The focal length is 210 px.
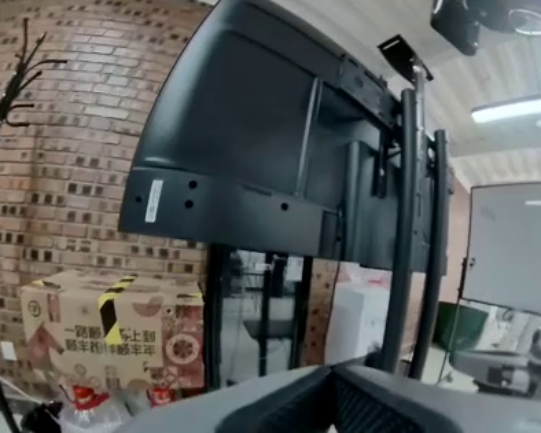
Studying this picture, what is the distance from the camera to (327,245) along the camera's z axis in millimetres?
408

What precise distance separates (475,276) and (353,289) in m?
0.934

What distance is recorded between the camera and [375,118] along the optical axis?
43.5cm

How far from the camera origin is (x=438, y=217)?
1.587 feet

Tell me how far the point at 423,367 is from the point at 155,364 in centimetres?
81.7

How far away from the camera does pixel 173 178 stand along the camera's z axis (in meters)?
0.302

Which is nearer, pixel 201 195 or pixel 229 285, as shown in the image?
pixel 201 195

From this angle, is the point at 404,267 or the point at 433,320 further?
the point at 433,320

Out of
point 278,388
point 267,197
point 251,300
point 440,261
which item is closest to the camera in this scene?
point 278,388

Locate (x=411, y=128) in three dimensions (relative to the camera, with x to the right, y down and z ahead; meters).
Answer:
(0.327, -0.235, 0.434)

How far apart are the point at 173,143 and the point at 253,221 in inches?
6.84

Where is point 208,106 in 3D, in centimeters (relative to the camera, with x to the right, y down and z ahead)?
(-11.0, -18.8, 35.6)

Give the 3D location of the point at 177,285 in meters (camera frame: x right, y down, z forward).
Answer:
(-0.373, 0.252, 0.780)

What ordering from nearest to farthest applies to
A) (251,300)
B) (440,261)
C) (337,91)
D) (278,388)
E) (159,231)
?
(278,388)
(159,231)
(337,91)
(440,261)
(251,300)

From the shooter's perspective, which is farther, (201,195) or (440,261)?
(440,261)

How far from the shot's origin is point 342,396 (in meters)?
0.072

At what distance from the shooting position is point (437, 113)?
1846 mm

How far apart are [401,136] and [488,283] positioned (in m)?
1.281

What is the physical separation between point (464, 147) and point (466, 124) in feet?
1.510

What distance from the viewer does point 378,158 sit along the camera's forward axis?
19.11 inches

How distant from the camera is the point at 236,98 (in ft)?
1.243

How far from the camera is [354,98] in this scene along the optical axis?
404mm

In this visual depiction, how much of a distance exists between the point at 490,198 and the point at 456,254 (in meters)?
1.632
